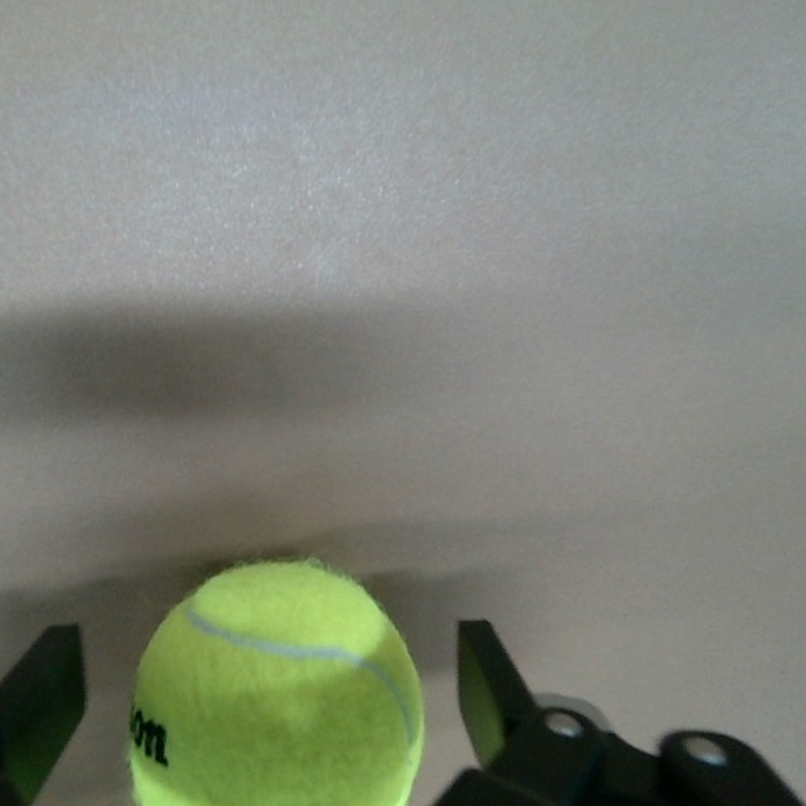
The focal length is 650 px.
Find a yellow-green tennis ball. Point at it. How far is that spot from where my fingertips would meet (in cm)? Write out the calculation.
Where the fingertips would meet: at (272, 643), depth ≈ 16.4 cm
Yellow-green tennis ball: at (280, 699), depth ≈ 12.8 cm
Ahead = object depth - fingertip depth = 12.8 - 16.4 = -3.6 cm
Right of the fingertips ≈ 0.4 cm
Down from the fingertips ≈ -0.2 cm
Total distance = √(ahead² + right² + down²) = √((-3.6)² + 0.4² + (-0.2)²) = 3.6 cm
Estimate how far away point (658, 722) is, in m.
0.202
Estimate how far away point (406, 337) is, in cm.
16.9
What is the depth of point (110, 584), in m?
0.171
